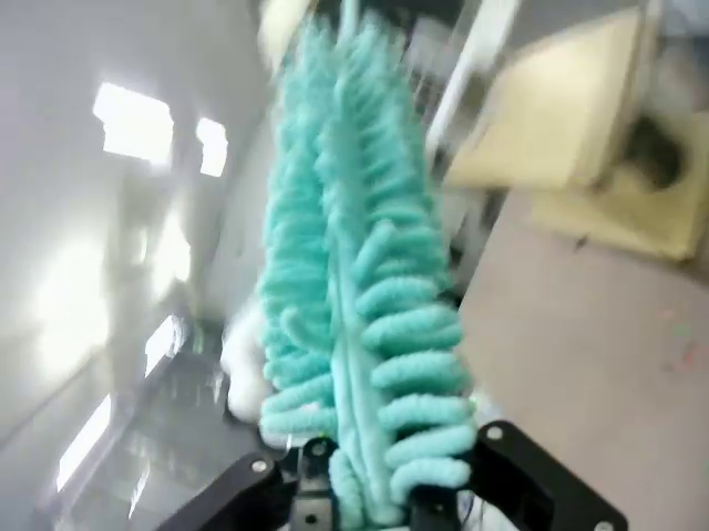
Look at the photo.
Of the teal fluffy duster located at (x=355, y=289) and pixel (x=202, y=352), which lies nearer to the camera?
the teal fluffy duster located at (x=355, y=289)
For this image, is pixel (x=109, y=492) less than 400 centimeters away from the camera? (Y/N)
Y
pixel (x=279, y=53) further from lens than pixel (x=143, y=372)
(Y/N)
Y
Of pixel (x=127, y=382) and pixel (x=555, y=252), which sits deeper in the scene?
pixel (x=127, y=382)
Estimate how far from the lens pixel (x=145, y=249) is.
305 centimeters
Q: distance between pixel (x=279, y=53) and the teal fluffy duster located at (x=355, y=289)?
572 centimeters
